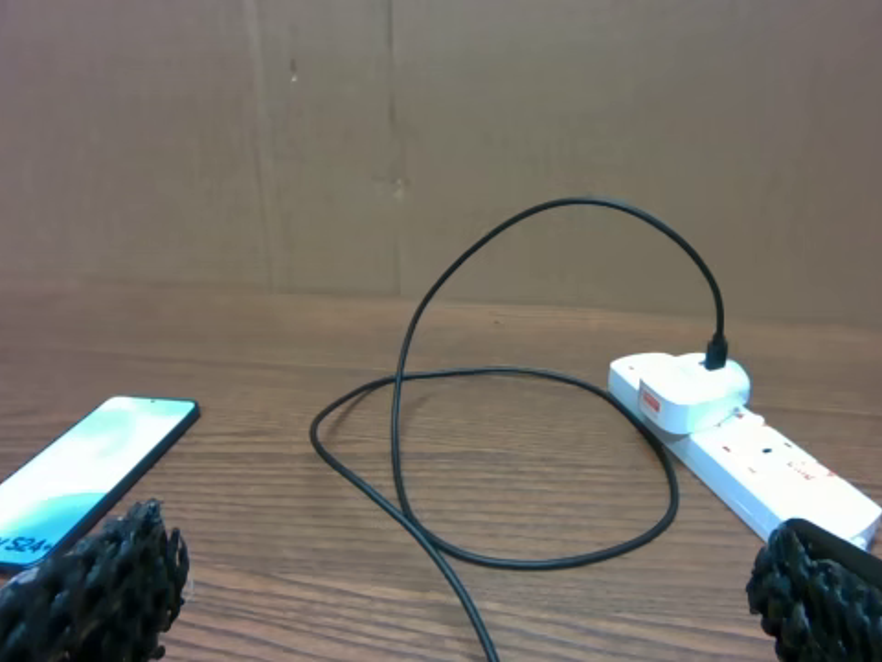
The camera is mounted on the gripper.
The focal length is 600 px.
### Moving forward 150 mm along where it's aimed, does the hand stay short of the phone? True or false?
true

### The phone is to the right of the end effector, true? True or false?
false

